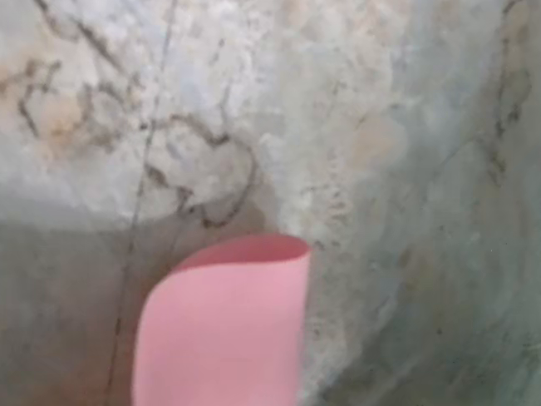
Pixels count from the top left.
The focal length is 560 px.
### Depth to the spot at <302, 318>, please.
Approximately 105 mm

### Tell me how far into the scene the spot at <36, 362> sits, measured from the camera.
Approximately 72 mm

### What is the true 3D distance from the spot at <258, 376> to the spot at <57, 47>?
Approximately 62 mm

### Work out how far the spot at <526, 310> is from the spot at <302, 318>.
Approximately 97 mm

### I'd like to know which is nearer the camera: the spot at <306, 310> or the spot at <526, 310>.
The spot at <306, 310>

